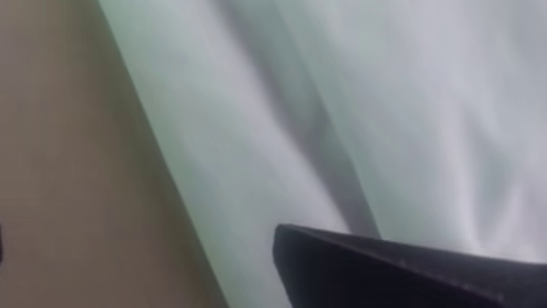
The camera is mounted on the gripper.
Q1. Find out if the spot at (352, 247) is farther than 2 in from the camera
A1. yes

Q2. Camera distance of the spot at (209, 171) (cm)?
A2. ~16.2 cm

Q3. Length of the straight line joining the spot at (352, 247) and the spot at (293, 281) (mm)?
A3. ~28 mm

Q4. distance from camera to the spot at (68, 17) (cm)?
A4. ~16.7 cm

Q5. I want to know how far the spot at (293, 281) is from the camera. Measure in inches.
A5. ~4.4 in

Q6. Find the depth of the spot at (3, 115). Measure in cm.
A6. ~15.6 cm

